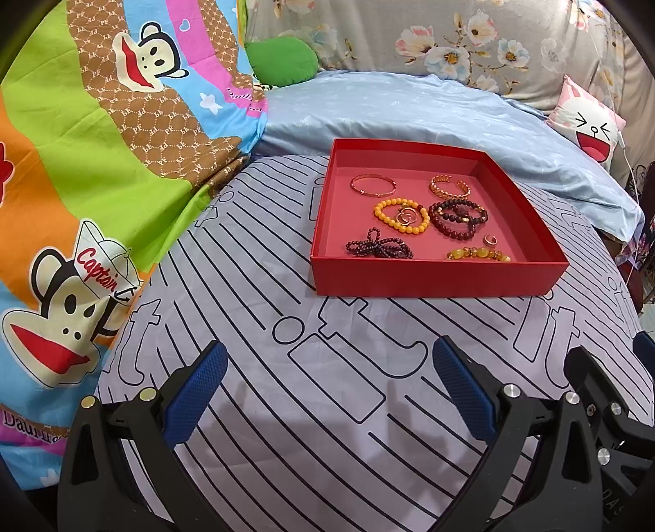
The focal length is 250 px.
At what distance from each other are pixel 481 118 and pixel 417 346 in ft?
2.206

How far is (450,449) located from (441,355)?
0.320ft

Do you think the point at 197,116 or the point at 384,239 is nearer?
the point at 384,239

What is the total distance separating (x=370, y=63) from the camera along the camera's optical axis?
876 millimetres

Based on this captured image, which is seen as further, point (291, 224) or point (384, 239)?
point (291, 224)

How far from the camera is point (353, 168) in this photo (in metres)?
0.359

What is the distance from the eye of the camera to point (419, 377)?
16.2 centimetres

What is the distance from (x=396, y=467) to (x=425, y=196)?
30.3 centimetres

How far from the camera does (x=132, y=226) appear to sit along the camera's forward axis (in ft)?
0.814

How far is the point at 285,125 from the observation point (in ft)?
1.473

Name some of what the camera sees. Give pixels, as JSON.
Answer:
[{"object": "orange bead bracelet", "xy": [401, 215]}, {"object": "small ring", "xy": [490, 240]}, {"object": "twisted dark bead strand", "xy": [379, 248]}, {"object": "colourful cartoon monkey blanket", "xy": [82, 184]}, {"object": "yellow bead bracelet", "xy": [477, 255]}, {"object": "gold chain cuff", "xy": [449, 186]}]

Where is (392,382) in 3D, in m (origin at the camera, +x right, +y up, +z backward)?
(0.046, -0.083, -0.162)

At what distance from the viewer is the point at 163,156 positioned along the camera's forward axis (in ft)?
1.055

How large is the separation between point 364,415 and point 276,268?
0.155 metres

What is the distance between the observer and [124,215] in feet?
0.803

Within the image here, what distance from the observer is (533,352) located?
0.511ft

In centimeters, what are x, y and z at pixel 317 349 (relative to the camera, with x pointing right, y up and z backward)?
(-0.8, -6.3, -18.3)

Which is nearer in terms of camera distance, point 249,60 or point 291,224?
point 291,224
